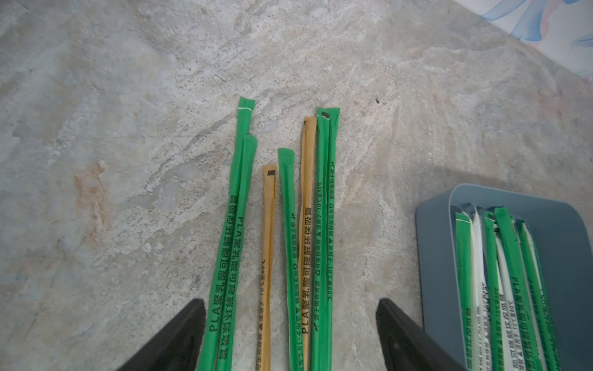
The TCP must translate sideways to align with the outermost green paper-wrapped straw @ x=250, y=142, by 4 cm to the left.
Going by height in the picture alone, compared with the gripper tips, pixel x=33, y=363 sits lower.
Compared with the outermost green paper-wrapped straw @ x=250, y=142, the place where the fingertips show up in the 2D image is lower.
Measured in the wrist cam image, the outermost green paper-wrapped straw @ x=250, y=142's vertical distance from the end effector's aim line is 3 cm up.
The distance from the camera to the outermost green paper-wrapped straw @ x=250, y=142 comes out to 21 cm.
